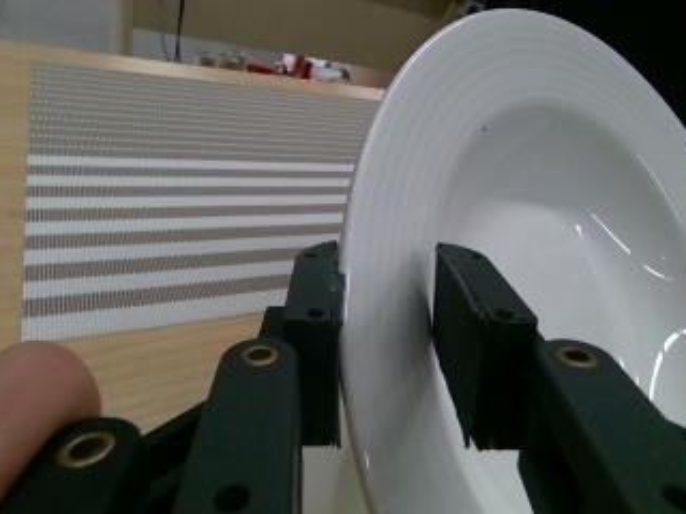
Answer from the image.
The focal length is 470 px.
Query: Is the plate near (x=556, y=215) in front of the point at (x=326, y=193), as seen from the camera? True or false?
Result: true
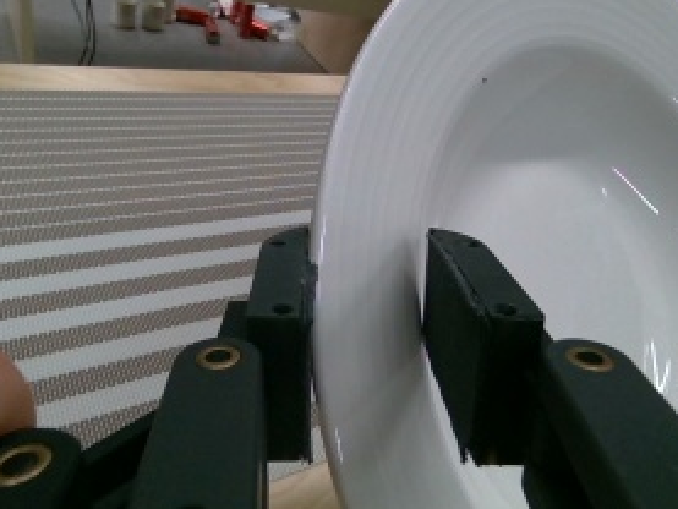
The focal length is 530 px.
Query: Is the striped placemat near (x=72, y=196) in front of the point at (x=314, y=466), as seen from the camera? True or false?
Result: false
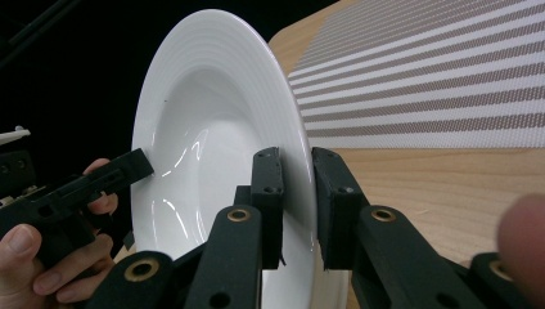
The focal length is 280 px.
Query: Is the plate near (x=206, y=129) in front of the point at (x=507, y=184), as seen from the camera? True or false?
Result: false
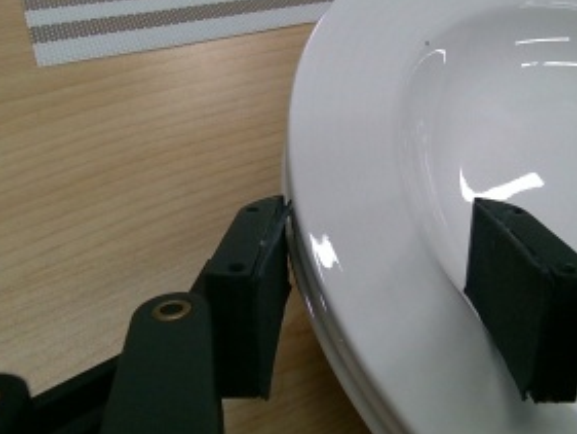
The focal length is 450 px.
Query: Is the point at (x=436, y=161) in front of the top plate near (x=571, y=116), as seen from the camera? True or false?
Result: true
